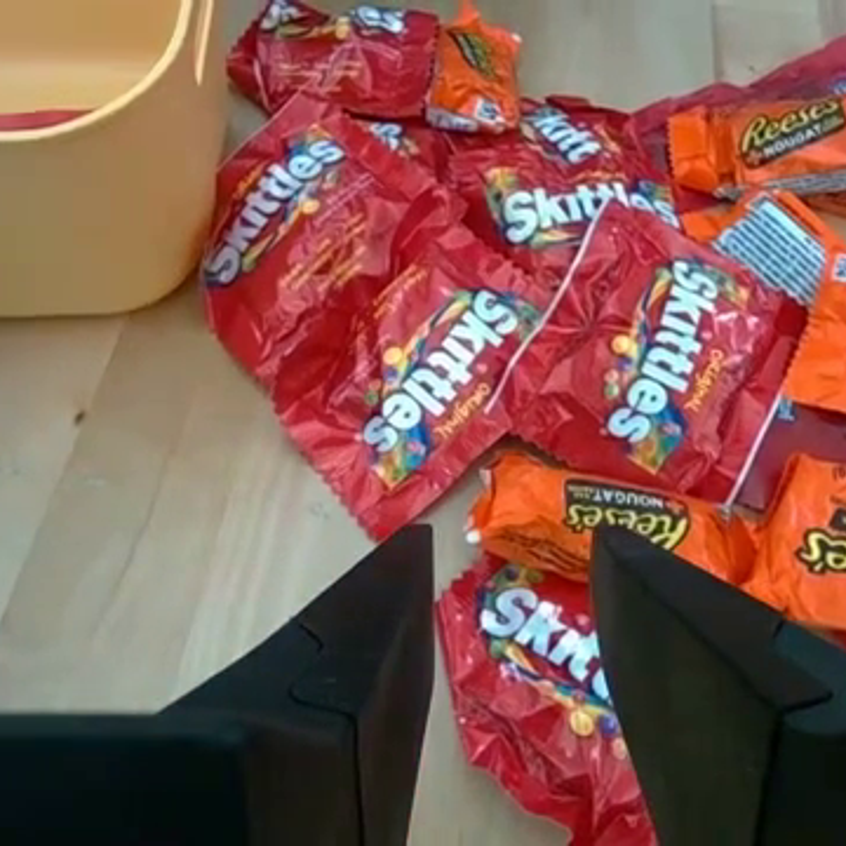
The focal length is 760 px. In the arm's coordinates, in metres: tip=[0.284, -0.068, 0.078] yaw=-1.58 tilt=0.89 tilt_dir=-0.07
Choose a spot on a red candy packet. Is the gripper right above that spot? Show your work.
Red candy packet: at (534, 717)
Going straight down, the gripper lands at: (479, 687)
Gap right in the picture ≈ 0.011 m
Gap up in the picture ≈ -0.007 m
Picture right, in the arm's axes = (cos(yaw), sin(yaw)) = (cos(-1.58), sin(-1.58)) = (-0.009, -1.000)
Picture up, in the arm's axes = (-sin(yaw), cos(yaw)) = (1.000, -0.009)
Move = gap right × picture right + gap up × picture up = 0.011 × (-0.009, -1.000) + (-0.007) × (1.000, -0.009) = (-0.007, -0.011) m
New position = tip + move = (0.284, -0.068) + (-0.007, -0.011) = (0.277, -0.079) m
Distance to move = √((-0.007)² + (-0.011)²) = 0.013 m
Lined up (within 0.02 m)? 0.013 < 0.02, so yes
